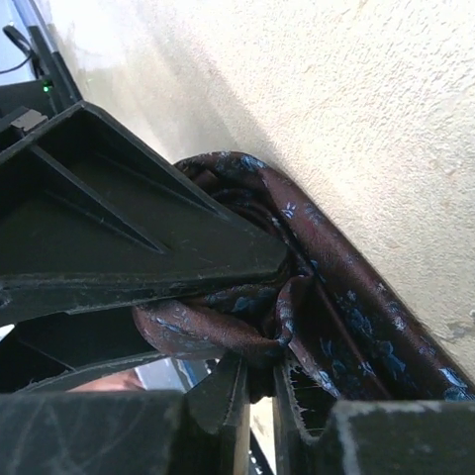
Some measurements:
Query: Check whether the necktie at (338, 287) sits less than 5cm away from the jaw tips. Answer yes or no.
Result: yes
